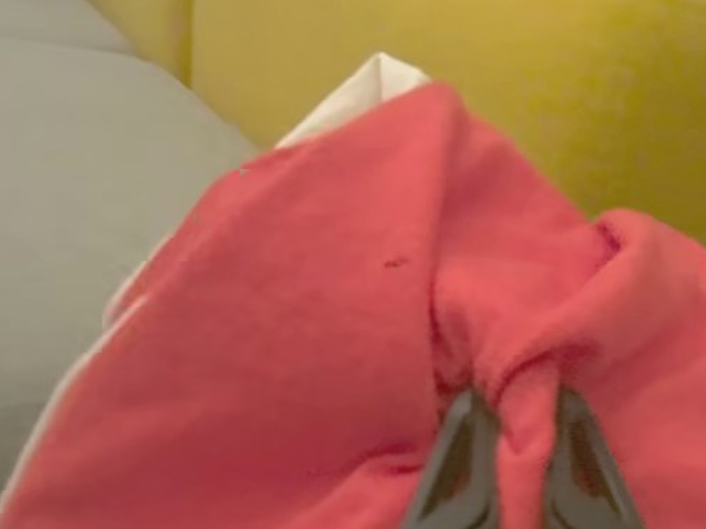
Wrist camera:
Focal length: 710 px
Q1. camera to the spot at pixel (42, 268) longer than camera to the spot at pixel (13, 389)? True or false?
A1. true

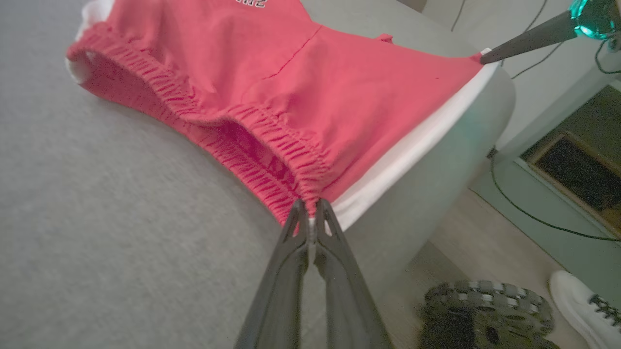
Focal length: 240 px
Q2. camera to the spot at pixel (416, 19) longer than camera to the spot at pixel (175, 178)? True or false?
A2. true

